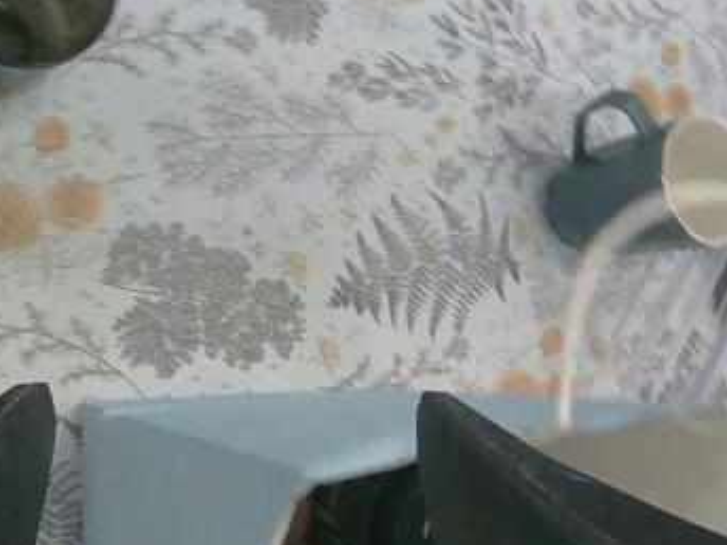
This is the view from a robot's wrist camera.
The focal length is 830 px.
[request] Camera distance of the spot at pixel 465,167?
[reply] 59.4 cm.
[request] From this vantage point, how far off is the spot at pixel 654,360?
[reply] 67.3 cm.
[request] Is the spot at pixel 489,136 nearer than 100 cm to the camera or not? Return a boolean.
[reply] True
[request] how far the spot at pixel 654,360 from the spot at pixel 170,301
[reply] 39.2 cm.
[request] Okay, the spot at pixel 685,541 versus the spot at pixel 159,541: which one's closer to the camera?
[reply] The spot at pixel 685,541.
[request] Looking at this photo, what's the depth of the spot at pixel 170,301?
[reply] 47.3 cm.
